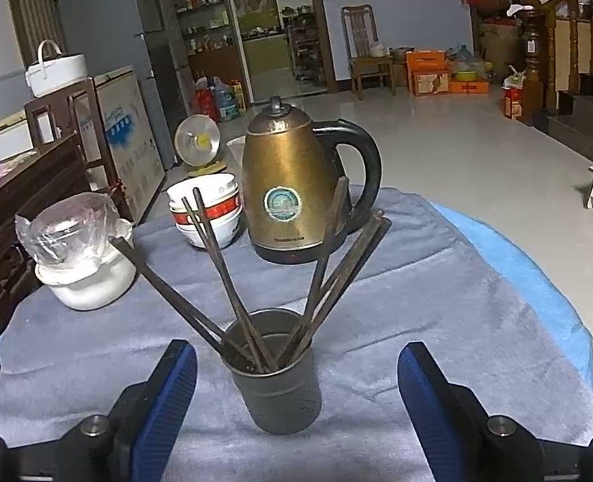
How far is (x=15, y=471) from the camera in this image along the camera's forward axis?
6.1 cm

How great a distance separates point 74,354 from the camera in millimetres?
487

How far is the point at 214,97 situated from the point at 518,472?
433.7 centimetres

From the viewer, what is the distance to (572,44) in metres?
2.243

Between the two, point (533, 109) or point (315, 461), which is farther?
point (533, 109)

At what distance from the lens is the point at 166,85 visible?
288.7 cm

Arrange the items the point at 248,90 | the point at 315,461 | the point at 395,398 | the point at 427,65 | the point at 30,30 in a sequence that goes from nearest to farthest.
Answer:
the point at 315,461 → the point at 395,398 → the point at 30,30 → the point at 427,65 → the point at 248,90

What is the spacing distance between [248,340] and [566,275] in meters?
1.424

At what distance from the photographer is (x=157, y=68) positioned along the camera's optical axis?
107.05 inches

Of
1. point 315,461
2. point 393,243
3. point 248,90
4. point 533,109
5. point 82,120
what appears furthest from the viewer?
point 248,90

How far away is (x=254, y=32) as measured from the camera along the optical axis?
4408 millimetres

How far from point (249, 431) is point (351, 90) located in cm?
458.6

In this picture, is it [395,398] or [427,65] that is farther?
[427,65]

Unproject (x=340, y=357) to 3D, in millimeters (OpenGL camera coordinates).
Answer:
(50, -130, -429)

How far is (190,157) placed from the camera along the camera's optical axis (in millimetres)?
2605

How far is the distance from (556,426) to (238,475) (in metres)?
0.301

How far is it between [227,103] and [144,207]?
2143 mm

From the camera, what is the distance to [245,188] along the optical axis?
0.589m

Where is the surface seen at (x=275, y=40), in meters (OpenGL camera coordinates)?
(-0.257, 2.485, -4.491)

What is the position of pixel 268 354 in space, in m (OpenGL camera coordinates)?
(-0.025, -0.100, -0.343)

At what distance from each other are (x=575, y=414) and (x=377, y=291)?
11.66 inches

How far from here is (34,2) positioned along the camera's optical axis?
198.3cm

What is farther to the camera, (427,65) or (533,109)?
(427,65)
